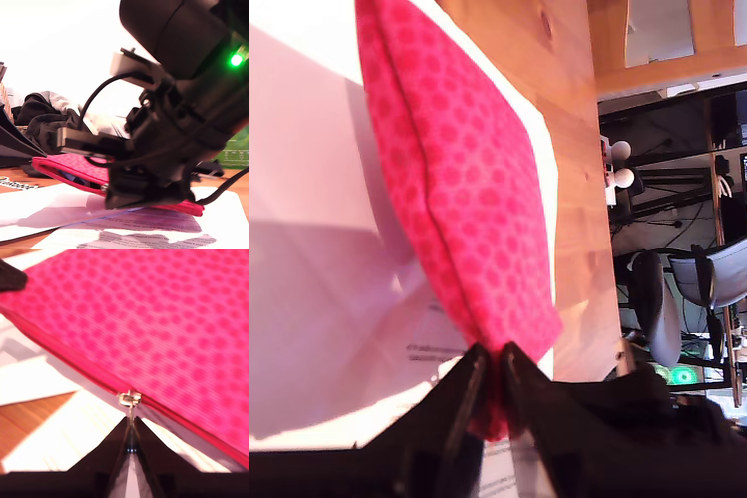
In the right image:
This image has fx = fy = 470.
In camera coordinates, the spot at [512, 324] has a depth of 14 centimeters.
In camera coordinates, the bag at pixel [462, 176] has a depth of 13 centimeters.
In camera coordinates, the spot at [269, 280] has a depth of 16 centimeters.
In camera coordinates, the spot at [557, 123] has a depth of 44 centimeters.
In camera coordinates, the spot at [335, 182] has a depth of 19 centimeters.
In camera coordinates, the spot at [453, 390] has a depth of 10 centimeters.
